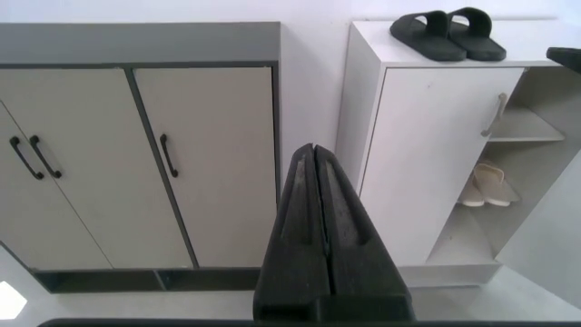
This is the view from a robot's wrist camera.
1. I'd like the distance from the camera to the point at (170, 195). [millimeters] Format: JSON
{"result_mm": 610}
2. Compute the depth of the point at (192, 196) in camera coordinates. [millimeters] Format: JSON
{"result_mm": 613}
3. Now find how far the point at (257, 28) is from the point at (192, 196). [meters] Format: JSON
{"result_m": 0.362}
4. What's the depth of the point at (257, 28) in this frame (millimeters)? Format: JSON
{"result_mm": 588}
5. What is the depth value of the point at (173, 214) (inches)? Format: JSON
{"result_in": 25.5}
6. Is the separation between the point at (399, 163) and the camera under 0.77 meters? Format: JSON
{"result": true}
